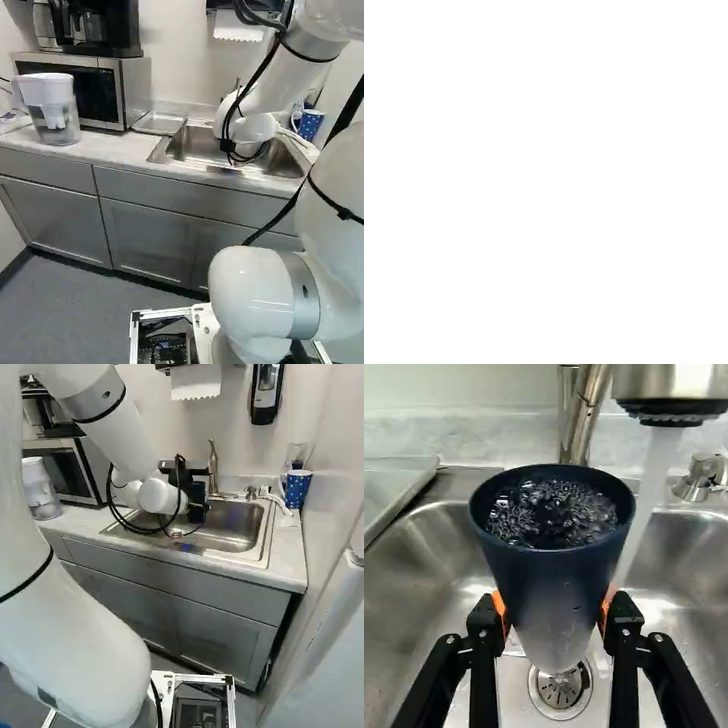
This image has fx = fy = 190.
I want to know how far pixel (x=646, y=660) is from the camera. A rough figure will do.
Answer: 11 cm
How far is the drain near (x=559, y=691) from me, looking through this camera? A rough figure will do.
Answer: 32 cm
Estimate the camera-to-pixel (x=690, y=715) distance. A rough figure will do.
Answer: 8 cm
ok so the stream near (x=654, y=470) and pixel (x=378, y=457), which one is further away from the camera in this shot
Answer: pixel (x=378, y=457)
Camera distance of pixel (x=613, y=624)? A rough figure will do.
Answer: 11 cm
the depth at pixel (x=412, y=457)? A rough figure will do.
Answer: 38 cm
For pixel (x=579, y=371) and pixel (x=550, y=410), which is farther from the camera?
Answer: pixel (x=550, y=410)
